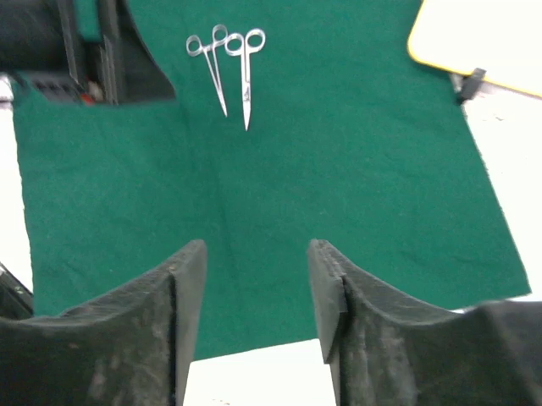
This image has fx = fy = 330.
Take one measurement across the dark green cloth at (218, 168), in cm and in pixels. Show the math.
Physical size ~ 58.4 cm
Endpoints: (25, 205), (465, 123)
Size in pixels = sqrt((465 - 25)**2 + (205 - 123)**2) = 448 px
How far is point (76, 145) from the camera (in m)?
0.473
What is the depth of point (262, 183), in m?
0.402
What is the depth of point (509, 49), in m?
0.321
